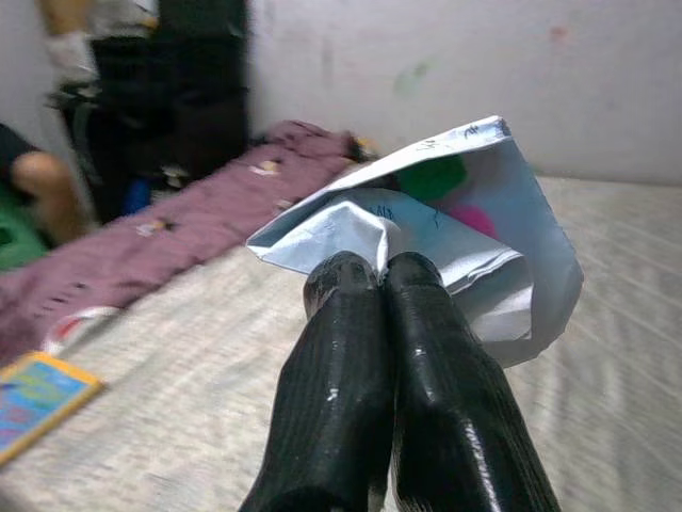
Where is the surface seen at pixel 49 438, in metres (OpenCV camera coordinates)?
(-0.381, 0.241, 0.558)

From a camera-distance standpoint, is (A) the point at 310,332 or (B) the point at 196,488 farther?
(B) the point at 196,488

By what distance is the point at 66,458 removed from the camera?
529 mm

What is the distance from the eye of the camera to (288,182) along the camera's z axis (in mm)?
1262

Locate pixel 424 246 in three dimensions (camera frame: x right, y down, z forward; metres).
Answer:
(0.024, -0.002, 0.124)

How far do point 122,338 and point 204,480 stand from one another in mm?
349

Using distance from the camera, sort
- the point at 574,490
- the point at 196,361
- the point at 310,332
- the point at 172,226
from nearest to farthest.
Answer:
1. the point at 310,332
2. the point at 574,490
3. the point at 196,361
4. the point at 172,226

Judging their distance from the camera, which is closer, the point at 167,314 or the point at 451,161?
the point at 451,161

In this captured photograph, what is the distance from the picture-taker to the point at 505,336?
0.123 metres

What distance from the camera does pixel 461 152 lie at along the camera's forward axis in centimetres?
11.8

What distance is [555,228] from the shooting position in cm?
12.6

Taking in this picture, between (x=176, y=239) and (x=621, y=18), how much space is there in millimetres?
1176

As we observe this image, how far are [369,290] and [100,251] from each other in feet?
3.461

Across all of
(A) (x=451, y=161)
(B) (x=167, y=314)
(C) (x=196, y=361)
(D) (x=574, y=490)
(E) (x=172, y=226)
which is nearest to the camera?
(A) (x=451, y=161)

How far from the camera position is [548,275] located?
0.125 meters

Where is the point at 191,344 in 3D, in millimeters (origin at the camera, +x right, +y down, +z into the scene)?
(-246, 148, 699)

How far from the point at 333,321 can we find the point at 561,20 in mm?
1312

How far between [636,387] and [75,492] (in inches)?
27.25

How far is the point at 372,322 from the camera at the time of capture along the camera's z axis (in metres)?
0.069

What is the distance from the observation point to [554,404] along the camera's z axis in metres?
0.536

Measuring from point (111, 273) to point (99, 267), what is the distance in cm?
5.3

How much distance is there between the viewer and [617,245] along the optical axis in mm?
861

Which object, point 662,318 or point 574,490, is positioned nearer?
point 574,490
